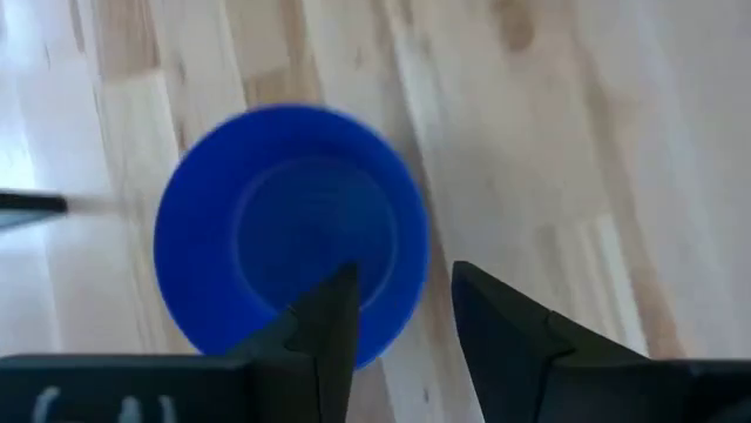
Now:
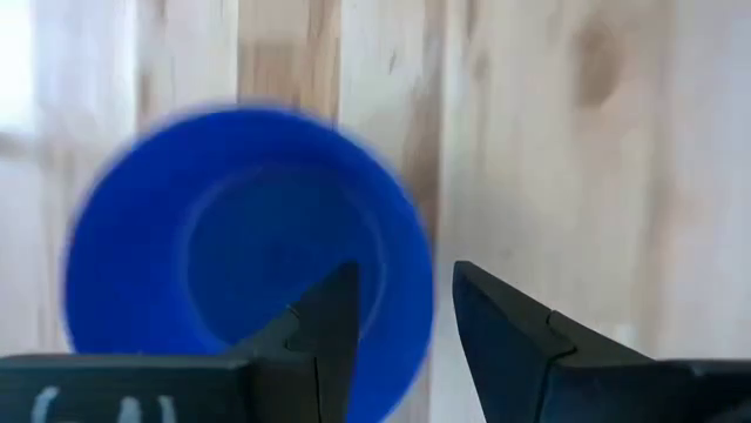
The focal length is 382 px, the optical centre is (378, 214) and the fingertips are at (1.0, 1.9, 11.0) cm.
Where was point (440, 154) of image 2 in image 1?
[412, 118]
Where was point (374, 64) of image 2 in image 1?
[344, 65]
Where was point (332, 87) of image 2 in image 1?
[317, 90]
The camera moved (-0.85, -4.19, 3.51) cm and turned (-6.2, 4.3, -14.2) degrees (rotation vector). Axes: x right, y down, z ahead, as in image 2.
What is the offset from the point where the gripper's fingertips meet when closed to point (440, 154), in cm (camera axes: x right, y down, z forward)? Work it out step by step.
In image 1: (412, 118)
Lens distortion: small
Without the rotation = (412, 118) rotated by (6.2, -4.3, 14.2) degrees = (412, 82)
Shift in y = 82 - 154 = -72 px
Pixels from centre = 82 - 214 = -132 px
Depth = (focal length * move down - pixels from centre * move ahead) / shift = (382 * (-4.19) - (-132) * 3.51) / (-72) = (-1600.58 - (-463.32)) / (-72) = -1137.26 / (-72) = 15.8 cm
Right of the camera = (x - centre x) * depth / focal length = (440 - 378) * 15.8 / 382 = 2.6 cm
Down from the camera = (y - centre y) * depth / focal length = (154 - 214) * 15.8 / 382 = -2.5 cm
From the fingertips = (right, down, depth) - fingertips = (2.6, -2.5, 15.8) - (1.0, 1.9, 11.0) = (1.6, -4.4, 4.8) cm
Is that point where the fingertips would close? no
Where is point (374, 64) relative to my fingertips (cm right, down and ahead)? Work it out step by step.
In image 1: (344, 65)
Lens distortion: small
Without the rotation = (344, 65) rotated by (6.2, -4.3, 14.2) degrees = (358, 7)
Shift in y = 7 - 64 = -57 px
Pixels from centre = 7 - 214 = -207 px
Depth = (focal length * move down - pixels from centre * move ahead) / shift = (382 * (-4.19) - (-207) * 3.51) / (-57) = (-1600.58 - (-726.57)) / (-57) = -874.01 / (-57) = 15.3 cm
Right of the camera = (x - centre x) * depth / focal length = (374 - 378) * 15.3 / 382 = -0.2 cm
Down from the camera = (y - centre y) * depth / focal length = (64 - 214) * 15.3 / 382 = -6.0 cm
From the fingertips = (right, down, depth) - fingertips = (-0.2, -6.0, 15.3) - (1.0, 1.9, 11.0) = (-1.2, -7.9, 4.3) cm
Is that point where the fingertips would close? no
